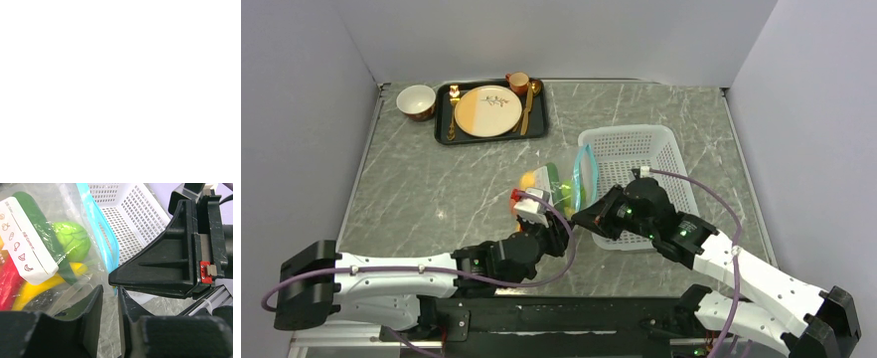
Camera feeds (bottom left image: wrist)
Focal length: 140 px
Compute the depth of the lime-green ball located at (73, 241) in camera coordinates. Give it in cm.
19.1 centimeters
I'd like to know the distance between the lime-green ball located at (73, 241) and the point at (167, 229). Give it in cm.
11.9 centimeters
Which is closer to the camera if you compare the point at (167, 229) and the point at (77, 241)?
The point at (167, 229)
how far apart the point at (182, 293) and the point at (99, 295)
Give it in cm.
8.9 centimeters
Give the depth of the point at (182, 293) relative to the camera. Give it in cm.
14.8 centimeters
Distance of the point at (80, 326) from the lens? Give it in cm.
5.9 centimeters
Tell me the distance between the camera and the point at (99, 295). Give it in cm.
11.7 centimeters
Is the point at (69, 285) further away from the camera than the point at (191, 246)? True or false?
True
